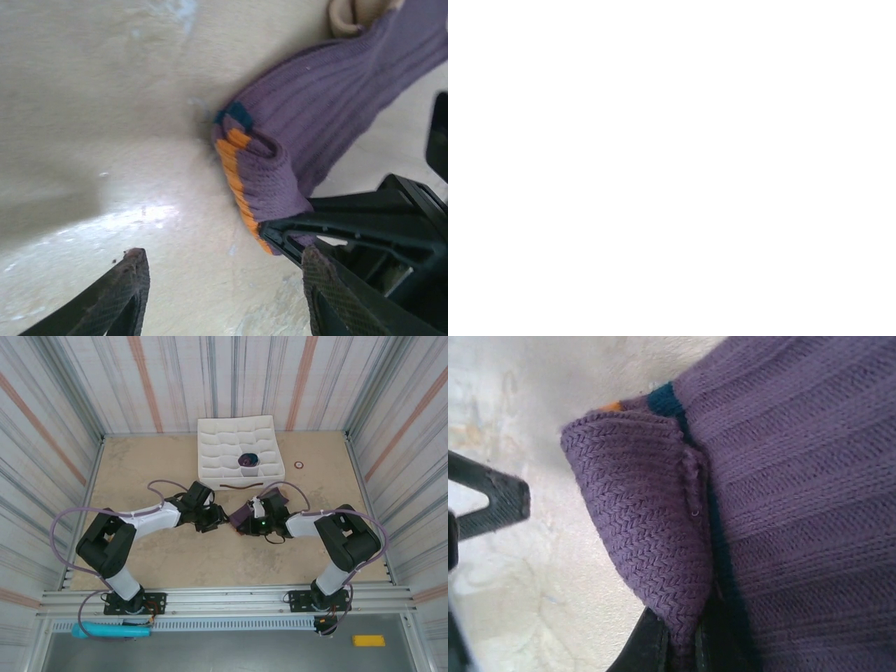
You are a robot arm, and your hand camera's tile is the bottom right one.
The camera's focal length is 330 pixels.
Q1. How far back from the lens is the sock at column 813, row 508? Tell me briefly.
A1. 0.077 m from the camera.

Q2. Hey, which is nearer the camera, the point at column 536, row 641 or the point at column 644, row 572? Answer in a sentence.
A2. The point at column 644, row 572 sits closer.

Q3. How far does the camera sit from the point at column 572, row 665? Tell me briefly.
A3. About 0.172 m from the camera.

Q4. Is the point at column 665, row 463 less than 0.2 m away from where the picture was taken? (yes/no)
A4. Yes

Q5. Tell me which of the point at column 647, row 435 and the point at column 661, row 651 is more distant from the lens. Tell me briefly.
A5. Looks like the point at column 647, row 435.

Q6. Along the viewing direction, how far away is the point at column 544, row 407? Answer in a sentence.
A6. Its depth is about 0.181 m.

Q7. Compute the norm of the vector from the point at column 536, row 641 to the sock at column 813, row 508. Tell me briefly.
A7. ~0.193 m

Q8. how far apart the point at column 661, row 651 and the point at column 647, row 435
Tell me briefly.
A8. Around 0.055 m, point to point.

